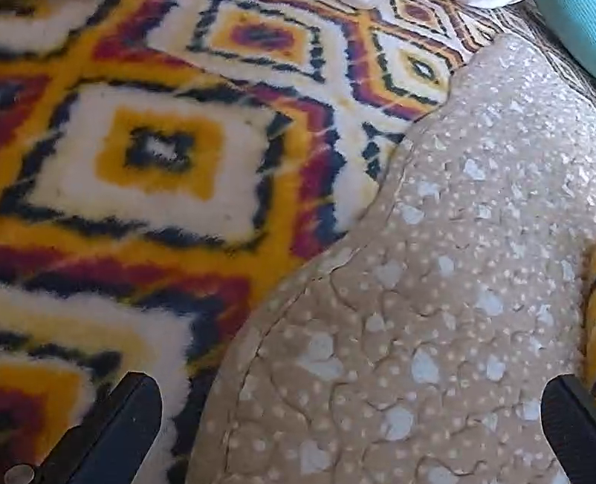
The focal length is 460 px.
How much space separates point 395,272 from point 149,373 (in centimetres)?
11.0

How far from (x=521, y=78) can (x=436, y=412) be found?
0.437m

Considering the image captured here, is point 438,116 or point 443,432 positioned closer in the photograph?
point 443,432

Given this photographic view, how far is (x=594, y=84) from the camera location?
2.492 ft

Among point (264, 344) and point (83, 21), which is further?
point (83, 21)

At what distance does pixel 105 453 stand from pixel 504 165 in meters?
0.308

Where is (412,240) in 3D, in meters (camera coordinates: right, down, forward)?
(0.053, -0.001, 0.207)

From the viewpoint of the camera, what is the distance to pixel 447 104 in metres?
0.315

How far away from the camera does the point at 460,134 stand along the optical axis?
29.5cm

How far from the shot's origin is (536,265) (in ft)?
0.819

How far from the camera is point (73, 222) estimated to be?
5.79 inches

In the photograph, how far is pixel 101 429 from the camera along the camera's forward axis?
82 mm

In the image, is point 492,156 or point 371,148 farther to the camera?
point 492,156

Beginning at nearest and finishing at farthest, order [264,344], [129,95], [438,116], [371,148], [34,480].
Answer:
[34,480] → [264,344] → [129,95] → [371,148] → [438,116]

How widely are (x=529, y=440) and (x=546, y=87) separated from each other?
0.472m

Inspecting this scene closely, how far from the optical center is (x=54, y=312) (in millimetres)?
128

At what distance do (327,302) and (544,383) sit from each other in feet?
0.417

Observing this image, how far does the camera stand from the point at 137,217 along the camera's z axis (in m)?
0.160

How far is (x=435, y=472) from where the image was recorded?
0.149 metres

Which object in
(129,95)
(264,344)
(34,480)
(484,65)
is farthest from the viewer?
(484,65)

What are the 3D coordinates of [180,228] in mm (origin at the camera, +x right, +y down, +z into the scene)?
(-44, -5, 165)

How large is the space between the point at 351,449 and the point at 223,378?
0.049 meters

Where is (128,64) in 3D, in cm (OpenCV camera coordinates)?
(-8.0, -8.2, 19.2)
